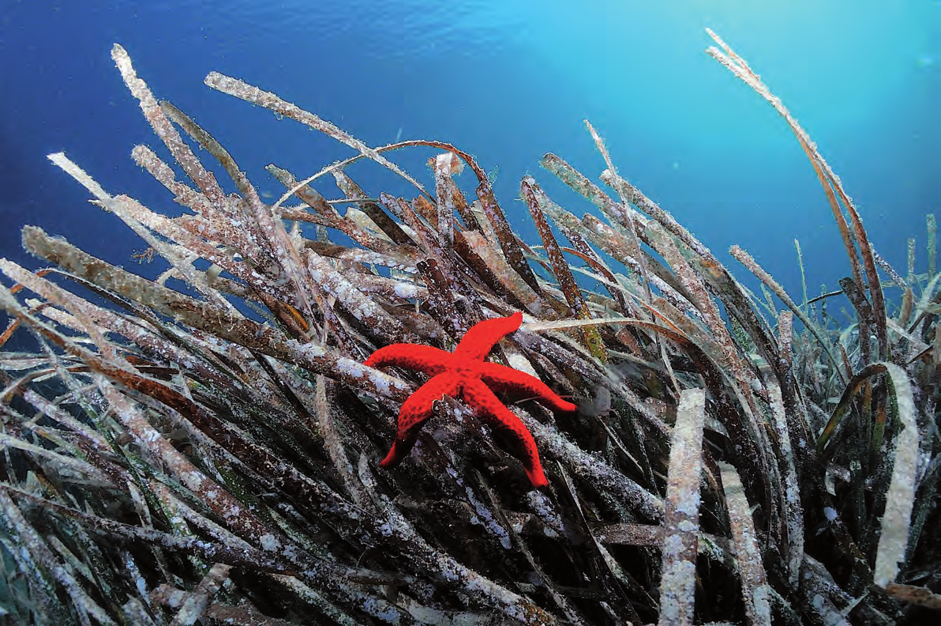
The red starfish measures 120 millimeters across.
